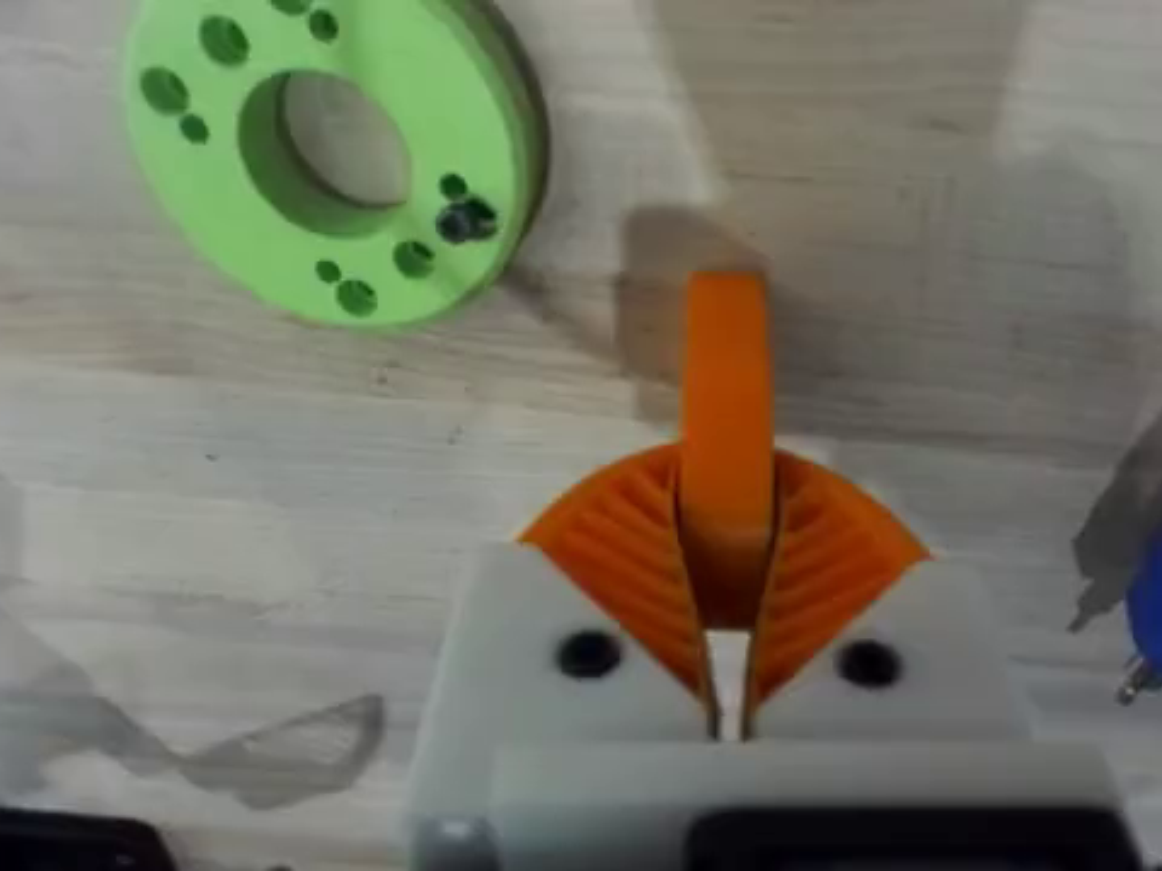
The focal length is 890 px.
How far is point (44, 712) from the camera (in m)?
0.350
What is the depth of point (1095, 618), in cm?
29.6
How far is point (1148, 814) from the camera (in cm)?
35.7
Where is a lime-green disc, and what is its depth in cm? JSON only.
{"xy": [344, 262], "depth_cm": 21.0}
